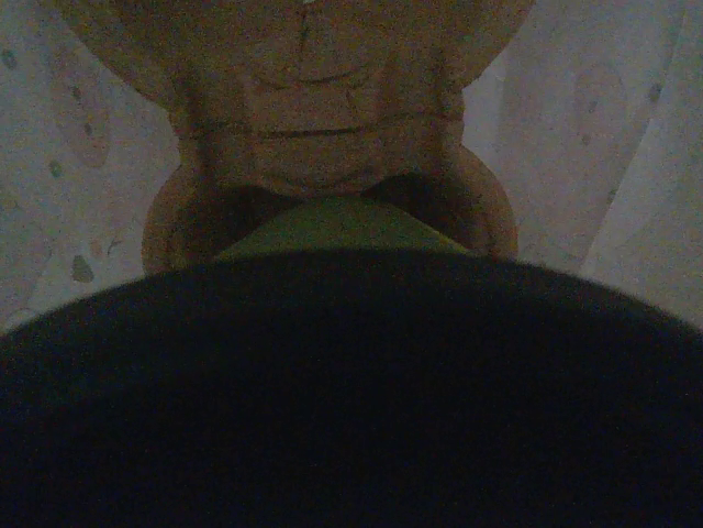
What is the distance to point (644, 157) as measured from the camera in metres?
0.15

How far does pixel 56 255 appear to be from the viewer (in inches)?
6.71

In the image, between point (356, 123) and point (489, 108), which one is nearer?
point (356, 123)

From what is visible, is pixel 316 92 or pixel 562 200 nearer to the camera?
pixel 316 92

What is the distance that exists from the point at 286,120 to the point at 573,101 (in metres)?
0.11

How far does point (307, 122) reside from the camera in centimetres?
8.3

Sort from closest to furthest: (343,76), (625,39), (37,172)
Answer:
1. (343,76)
2. (625,39)
3. (37,172)

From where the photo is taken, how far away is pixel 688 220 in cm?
16.4

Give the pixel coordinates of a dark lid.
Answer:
(352, 397)

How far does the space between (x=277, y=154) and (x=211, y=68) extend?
21mm

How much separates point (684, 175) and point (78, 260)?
233mm

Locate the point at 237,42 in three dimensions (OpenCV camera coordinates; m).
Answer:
(-0.021, -0.043, 0.082)

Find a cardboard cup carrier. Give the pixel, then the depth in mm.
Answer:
[320,111], 83 mm

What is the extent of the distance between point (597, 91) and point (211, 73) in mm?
124

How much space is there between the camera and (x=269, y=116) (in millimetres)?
83

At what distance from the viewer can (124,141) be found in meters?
0.15

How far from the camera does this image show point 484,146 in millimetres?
148

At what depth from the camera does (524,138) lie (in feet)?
0.48

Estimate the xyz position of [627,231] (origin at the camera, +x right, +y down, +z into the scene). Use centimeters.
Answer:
(10.8, -1.3, 16.6)
